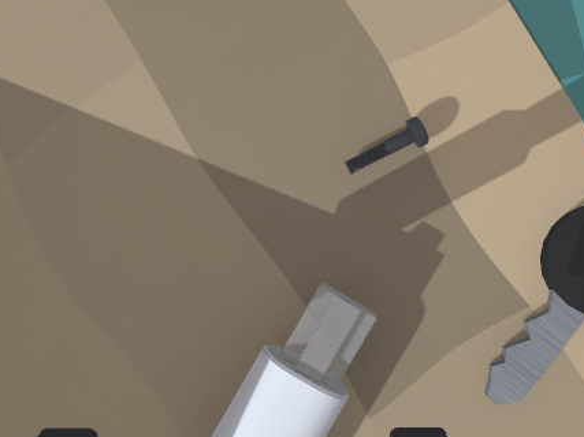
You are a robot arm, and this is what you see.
What's the distance to the key seen at (x=577, y=290) from the camera position, in mm? Answer in JSON.
=> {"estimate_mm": 109}
Could you tell me how far apart the key seen at (x=577, y=290) and the spot at pixel (x=63, y=40) really are, in mm? Answer in JSON.
=> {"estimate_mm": 109}
Find the distance between the spot at pixel (x=371, y=32) and the plug seen at (x=279, y=418). Use mm. Answer in JSON.
=> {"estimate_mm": 74}
How far are the spot at pixel (x=476, y=383) and the bolt seen at (x=391, y=145) from each other, in mm? Answer in JSON.
=> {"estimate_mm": 49}
